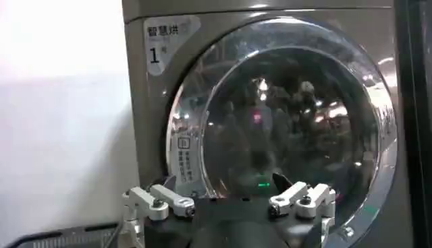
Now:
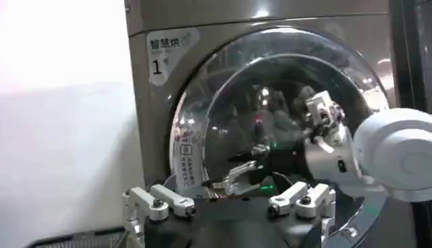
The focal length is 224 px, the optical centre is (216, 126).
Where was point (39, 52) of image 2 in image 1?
[29, 40]
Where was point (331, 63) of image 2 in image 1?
[334, 57]
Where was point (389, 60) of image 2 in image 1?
[392, 58]
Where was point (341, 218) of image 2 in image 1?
[340, 217]
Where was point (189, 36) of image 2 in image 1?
[189, 24]
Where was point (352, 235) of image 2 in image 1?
[349, 235]
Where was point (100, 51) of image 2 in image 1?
[94, 42]
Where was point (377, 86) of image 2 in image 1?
[381, 82]
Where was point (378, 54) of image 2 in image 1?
[382, 52]
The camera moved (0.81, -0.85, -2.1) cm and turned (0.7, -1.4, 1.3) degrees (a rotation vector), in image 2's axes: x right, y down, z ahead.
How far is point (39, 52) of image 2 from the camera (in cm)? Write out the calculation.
Match in image 1: (29, 40)
Lens distortion: small
Without the rotation = (29, 40) rotated by (-0.7, 1.4, -1.3) degrees = (37, 49)
Parallax in y = 49 - 52 = -3 px, too small to triangulate
Depth by eye ~ 118.5 cm
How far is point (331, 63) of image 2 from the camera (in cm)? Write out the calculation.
Match in image 1: (334, 57)
Lens distortion: small
Without the rotation = (334, 57) rotated by (-0.7, 1.4, -1.3) degrees = (339, 56)
Parallax in x = 339 - 331 = 8 px, too small to triangulate
Depth by eye ~ 51.3 cm
